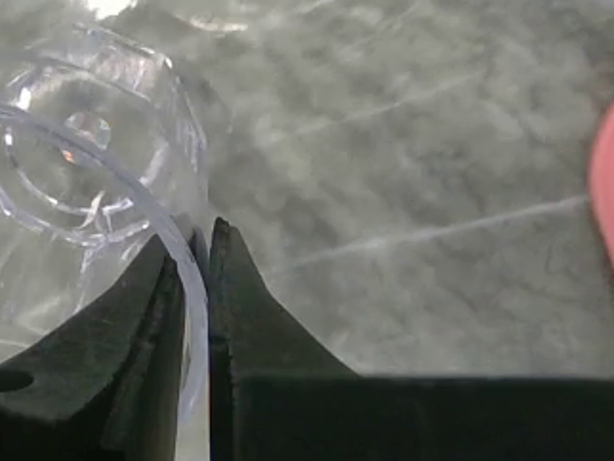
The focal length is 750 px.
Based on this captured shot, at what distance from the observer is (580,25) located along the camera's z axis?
0.671ft

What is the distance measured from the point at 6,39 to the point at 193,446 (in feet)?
0.67

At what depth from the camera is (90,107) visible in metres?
0.22

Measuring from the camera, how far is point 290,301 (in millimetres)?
242

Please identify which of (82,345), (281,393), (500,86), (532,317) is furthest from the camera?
(532,317)

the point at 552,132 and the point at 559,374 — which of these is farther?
the point at 559,374

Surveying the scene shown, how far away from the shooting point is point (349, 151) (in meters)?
0.22

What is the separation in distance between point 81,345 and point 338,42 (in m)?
0.15

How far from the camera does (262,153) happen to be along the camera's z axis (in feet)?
0.74

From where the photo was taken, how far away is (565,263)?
0.752ft

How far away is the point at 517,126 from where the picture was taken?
216mm

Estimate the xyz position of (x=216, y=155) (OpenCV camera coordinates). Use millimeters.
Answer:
(-28, -23, 226)

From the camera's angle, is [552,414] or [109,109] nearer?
[552,414]

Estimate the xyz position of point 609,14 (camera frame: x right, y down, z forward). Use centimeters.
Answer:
(8.0, -5.8, 20.3)

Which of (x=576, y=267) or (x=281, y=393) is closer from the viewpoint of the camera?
(x=281, y=393)

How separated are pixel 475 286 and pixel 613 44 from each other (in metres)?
0.08

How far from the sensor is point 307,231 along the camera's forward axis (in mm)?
232

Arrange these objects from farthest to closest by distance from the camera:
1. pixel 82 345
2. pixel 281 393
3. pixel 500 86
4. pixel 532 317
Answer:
pixel 532 317, pixel 500 86, pixel 82 345, pixel 281 393

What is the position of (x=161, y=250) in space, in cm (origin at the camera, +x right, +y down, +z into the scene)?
(-2.4, 0.3, 12.3)

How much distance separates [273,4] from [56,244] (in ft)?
0.34

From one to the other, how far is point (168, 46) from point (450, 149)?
3.44 inches

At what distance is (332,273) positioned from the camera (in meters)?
0.24
